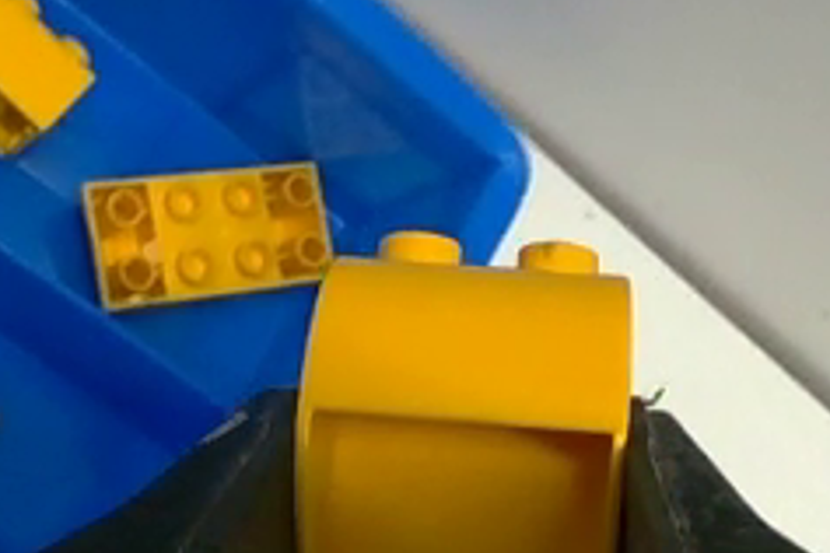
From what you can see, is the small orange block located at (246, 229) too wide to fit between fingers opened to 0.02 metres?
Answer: Yes.
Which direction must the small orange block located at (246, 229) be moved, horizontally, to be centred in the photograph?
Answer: right
